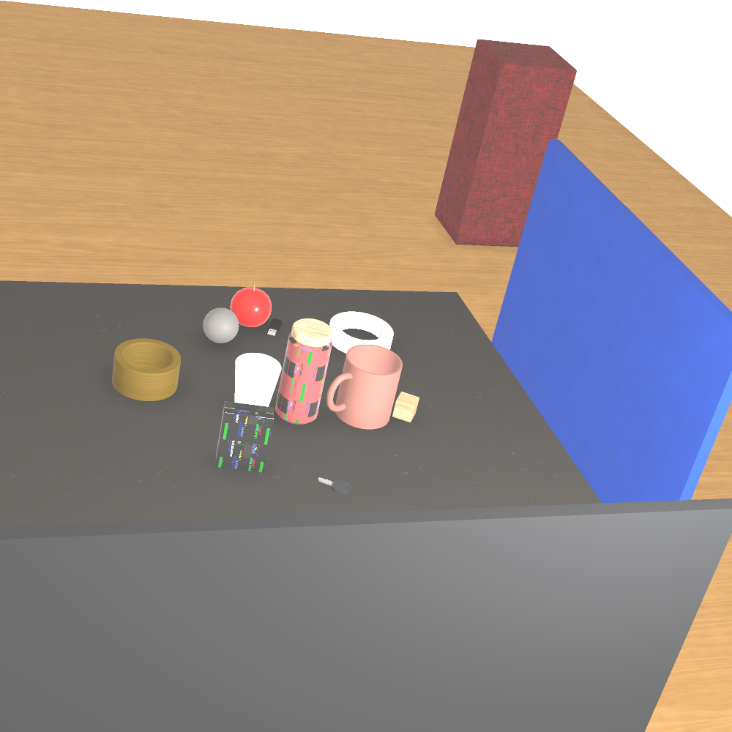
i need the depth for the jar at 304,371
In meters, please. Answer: ~1.8m
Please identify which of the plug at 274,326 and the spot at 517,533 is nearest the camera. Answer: the spot at 517,533
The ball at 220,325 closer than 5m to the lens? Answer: yes
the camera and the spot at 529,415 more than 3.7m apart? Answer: no
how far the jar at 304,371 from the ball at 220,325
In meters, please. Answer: ~0.2m
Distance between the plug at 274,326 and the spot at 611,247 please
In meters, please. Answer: ~0.6m
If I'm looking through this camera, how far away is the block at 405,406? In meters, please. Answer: ~1.9m
